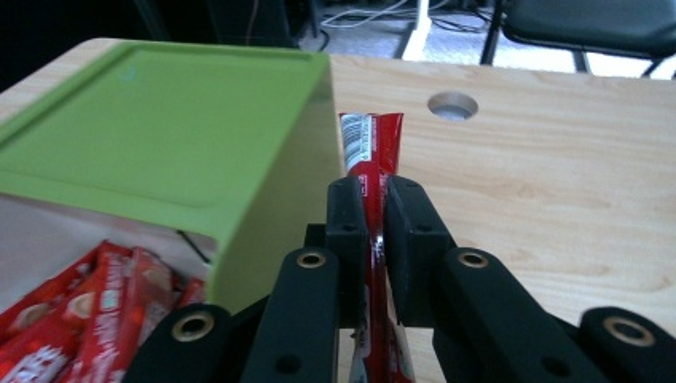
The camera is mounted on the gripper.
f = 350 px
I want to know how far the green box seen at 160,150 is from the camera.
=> 14.4 cm from the camera.
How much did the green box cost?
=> The photo can't show what the green box cost.
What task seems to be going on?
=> Picking up or moving a red packet
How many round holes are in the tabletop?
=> One
